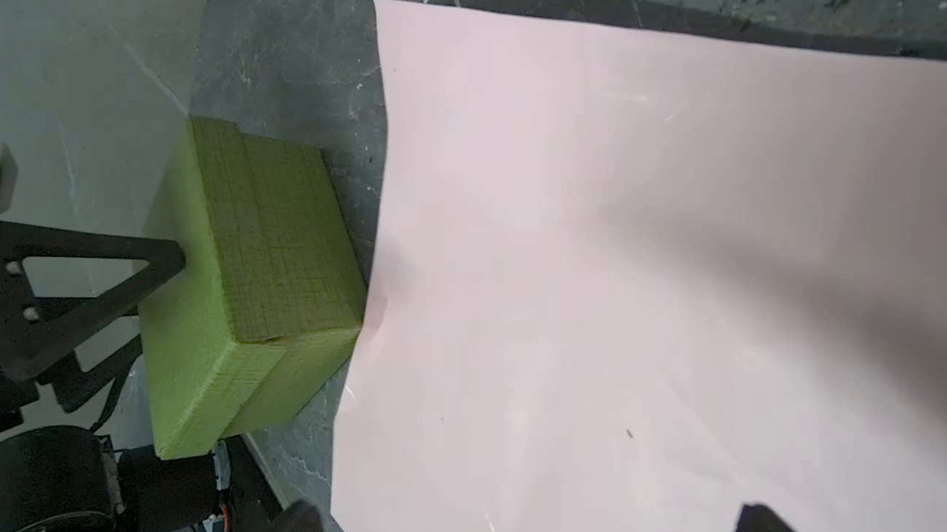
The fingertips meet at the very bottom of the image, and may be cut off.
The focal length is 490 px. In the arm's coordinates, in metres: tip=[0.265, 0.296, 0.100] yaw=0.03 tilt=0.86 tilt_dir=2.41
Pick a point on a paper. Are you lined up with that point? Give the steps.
Paper: pixel (866, 293)
Where the gripper would land if lowered straight down: (696, 425)
Gap right in the picture ~ 0.048 m
Gap up in the picture ~ 0.041 m
Picture right, in the arm's axes = (cos(yaw), sin(yaw)) = (cos(0.03), sin(0.03)) = (1.000, 0.030)
Picture up, in the arm's axes = (-sin(yaw), cos(yaw)) = (-0.030, 1.000)
Move = gap right * picture right + gap up * picture up = 0.048 * (1.000, 0.030) + 0.041 * (-0.030, 1.000) = (0.047, 0.042) m
Target = tip + move = (0.265, 0.296) + (0.047, 0.042) = (0.312, 0.338) m
Distance to move = sqrt(0.047**2 + 0.042**2) = 0.063 m
Lined up (within 0.02 m)? 0.063 >= 0.02, so no
